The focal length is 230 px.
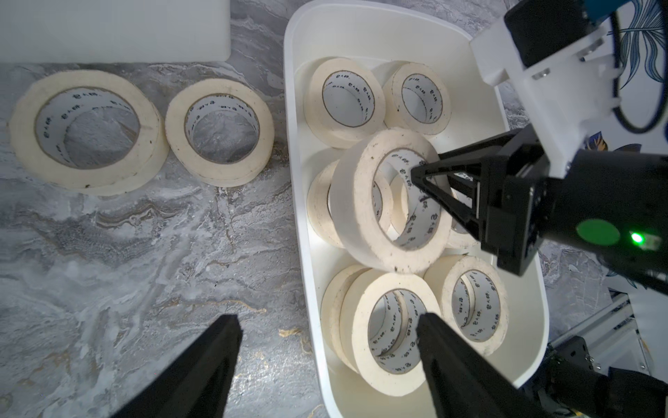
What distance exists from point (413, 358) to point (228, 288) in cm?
22.6

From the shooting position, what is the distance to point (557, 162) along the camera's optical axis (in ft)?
0.454

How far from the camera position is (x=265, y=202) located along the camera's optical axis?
303 mm

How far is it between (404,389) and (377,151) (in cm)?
23.6

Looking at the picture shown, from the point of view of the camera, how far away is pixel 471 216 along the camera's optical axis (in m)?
0.192

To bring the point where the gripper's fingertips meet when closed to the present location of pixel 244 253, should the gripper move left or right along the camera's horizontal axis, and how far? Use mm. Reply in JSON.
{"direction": "left", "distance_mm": 103}

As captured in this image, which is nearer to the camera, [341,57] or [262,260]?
[262,260]

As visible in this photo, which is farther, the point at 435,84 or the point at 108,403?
the point at 435,84

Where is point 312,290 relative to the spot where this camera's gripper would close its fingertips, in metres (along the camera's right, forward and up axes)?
(-0.015, 0.121, -0.031)

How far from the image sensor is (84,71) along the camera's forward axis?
23.6 cm

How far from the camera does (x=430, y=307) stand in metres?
0.275

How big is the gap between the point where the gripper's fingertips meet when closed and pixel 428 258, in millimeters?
148

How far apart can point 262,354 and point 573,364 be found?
1.709 ft

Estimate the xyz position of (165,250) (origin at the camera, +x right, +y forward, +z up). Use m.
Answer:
(-0.181, 0.260, -0.057)

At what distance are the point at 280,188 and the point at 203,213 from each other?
0.317 ft

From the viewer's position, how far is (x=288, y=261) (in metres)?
0.300

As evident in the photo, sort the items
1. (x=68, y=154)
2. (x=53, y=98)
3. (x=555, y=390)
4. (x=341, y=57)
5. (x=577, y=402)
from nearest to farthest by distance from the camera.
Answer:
(x=53, y=98), (x=68, y=154), (x=341, y=57), (x=577, y=402), (x=555, y=390)

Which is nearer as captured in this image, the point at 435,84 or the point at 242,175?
the point at 242,175

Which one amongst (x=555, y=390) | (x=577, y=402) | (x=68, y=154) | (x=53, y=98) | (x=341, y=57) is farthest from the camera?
(x=555, y=390)

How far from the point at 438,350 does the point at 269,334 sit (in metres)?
0.248

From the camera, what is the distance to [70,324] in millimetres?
226

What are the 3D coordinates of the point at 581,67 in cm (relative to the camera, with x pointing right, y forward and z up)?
(13.6, 12.5, 6.4)

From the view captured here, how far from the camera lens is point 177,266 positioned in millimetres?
262

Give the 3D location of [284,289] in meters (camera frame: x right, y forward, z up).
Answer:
(-0.056, 0.293, -0.110)

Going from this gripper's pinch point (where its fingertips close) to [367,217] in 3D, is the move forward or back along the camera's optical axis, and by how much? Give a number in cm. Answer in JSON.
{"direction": "forward", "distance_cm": 9.7}

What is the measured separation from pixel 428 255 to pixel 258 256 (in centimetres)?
19.4

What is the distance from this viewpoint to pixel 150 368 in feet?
0.786
